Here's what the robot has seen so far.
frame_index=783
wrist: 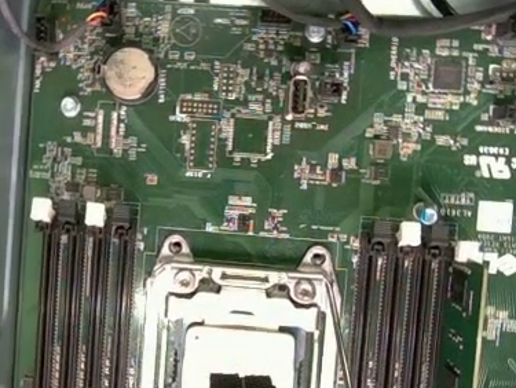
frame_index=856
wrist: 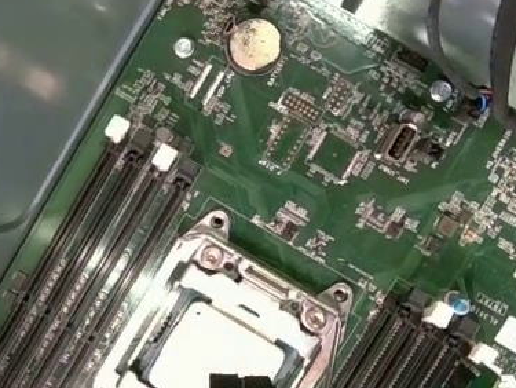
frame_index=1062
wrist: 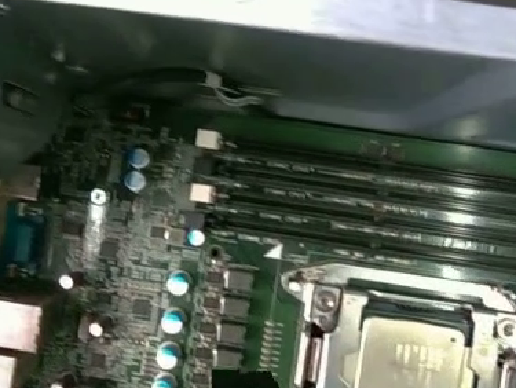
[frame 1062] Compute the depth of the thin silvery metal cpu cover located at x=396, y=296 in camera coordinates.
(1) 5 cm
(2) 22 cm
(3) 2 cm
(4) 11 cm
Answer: (2)
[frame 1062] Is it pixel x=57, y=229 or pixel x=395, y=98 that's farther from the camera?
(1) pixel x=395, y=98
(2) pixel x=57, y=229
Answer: (2)
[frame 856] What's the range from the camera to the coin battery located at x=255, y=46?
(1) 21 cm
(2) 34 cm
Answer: (1)
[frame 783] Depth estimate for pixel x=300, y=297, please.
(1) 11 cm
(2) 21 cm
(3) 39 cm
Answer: (2)
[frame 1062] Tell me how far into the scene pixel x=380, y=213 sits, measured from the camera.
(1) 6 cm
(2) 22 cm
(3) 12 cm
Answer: (2)
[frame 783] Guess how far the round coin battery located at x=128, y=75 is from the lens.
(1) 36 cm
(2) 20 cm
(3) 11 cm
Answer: (2)
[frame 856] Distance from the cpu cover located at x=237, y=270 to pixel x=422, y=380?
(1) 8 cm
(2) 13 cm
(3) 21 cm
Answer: (1)
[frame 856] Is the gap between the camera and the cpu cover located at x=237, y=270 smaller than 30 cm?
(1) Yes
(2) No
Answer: (1)
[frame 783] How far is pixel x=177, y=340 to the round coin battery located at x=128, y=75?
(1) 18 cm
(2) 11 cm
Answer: (2)
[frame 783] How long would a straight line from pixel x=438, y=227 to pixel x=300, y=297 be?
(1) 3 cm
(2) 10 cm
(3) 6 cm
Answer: (3)
